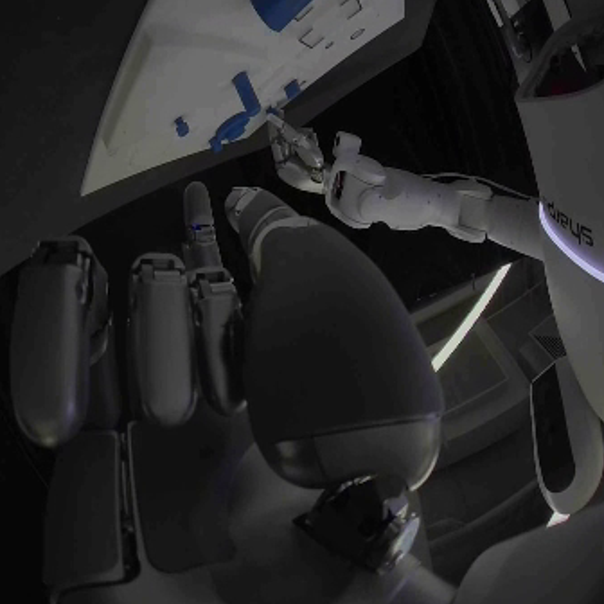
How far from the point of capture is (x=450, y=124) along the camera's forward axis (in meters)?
1.151

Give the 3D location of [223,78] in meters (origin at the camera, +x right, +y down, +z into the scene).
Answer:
(-0.067, -0.166, 0.176)

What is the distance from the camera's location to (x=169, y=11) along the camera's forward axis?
0.078 m

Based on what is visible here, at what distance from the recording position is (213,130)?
11.87 inches

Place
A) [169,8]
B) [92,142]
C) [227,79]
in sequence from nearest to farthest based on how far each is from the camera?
[169,8], [92,142], [227,79]

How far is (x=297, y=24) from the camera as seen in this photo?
5.85 inches

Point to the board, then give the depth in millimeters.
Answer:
[186, 90], 150 millimeters

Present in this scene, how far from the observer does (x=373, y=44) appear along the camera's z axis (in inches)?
13.29

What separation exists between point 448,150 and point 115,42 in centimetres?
168.0

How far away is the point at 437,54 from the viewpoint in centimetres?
94.2

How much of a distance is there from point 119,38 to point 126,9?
1.9cm

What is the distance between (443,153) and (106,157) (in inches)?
64.39

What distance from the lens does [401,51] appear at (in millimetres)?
490

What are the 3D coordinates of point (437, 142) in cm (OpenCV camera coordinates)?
(85.0, -70.7, 122.7)

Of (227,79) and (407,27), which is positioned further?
(407,27)

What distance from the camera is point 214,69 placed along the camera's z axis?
152mm

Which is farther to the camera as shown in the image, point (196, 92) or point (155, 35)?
point (196, 92)

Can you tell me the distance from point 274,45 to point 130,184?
0.881ft
